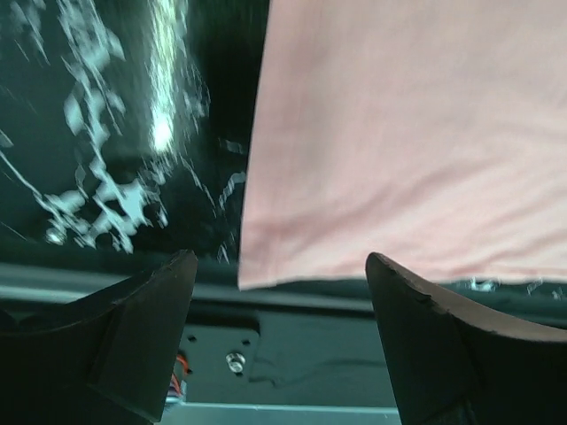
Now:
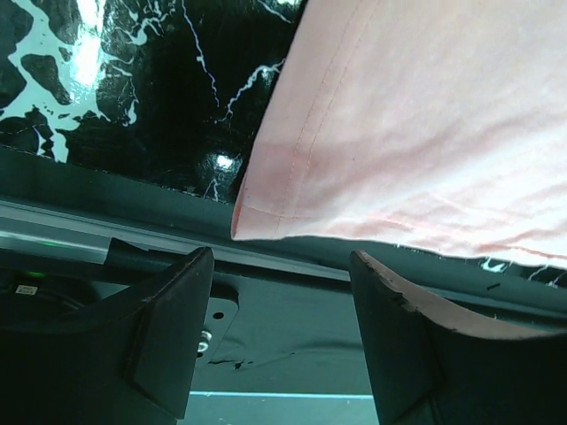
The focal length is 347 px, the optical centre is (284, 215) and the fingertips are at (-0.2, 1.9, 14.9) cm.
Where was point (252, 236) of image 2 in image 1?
[252, 285]
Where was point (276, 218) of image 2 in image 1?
[266, 271]
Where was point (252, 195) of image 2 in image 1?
[247, 258]
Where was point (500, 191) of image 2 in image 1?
[453, 226]
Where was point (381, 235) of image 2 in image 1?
[357, 273]
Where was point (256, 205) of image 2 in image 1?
[250, 264]
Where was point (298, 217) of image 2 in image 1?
[283, 268]
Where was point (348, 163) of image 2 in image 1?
[310, 226]
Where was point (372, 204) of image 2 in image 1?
[340, 251]
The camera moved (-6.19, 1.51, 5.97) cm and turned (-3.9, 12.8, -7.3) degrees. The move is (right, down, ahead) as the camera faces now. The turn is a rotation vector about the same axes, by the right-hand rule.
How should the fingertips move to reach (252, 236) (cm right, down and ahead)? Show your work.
Match in image 1: (252, 285)
Lens distortion: small
Corrected for the turn = (252, 285) rotated by (3.9, -12.8, 7.3) degrees = (164, 254)
Disparity in x = 164 - 252 = -88 px
Pixels from centre = 164 - 284 = -120 px
Depth = (focal length × move right - pixels from centre × move ahead) / disparity = (347 × (-6.19) - (-120) × 5.97) / (-88) = (-2147.93 - (-716.4)) / (-88) = -1431.53 / (-88) = 16.3 cm
Right of the camera = (x - centre x) × depth / focal length = (252 - 284) × 16.3 / 347 = -1.5 cm
Down from the camera = (y - centre y) × depth / focal length = (236 - 215) × 16.3 / 347 = 1.0 cm
From the fingertips = (right, down, depth) - fingertips = (-1.5, 1.0, 16.3) - (-0.2, 1.9, 14.9) = (-1.3, -0.9, 1.4) cm
Between the fingers? no
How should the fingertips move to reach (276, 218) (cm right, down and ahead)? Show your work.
Match in image 1: (266, 271)
Lens distortion: small
Corrected for the turn = (266, 271) rotated by (3.9, -12.8, 7.3) degrees = (181, 241)
Disparity in x = 181 - 276 = -95 px
Pixels from centre = 181 - 284 = -103 px
Depth = (focal length × move right - pixels from centre × move ahead) / disparity = (347 × (-6.19) - (-103) × 5.97) / (-95) = (-2147.93 - (-614.91)) / (-95) = -1533.02 / (-95) = 16.1 cm
Right of the camera = (x - centre x) × depth / focal length = (276 - 284) × 16.1 / 347 = -0.4 cm
Down from the camera = (y - centre y) × depth / focal length = (218 - 215) × 16.1 / 347 = 0.1 cm
From the fingertips = (right, down, depth) - fingertips = (-0.4, 0.1, 16.1) - (-0.2, 1.9, 14.9) = (-0.2, -1.8, 1.2) cm
Between the fingers? no
